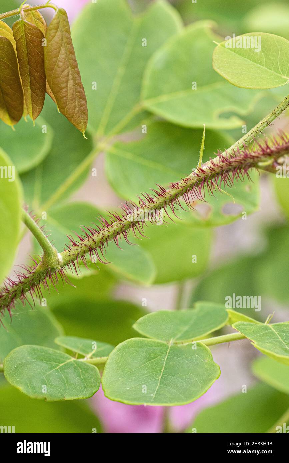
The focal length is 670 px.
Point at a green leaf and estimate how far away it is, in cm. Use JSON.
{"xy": [173, 168], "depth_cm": 19.8}
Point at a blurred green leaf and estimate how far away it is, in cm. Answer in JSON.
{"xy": [192, 83], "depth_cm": 20.1}
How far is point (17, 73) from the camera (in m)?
0.145
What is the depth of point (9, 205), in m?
0.118
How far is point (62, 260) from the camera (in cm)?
13.3
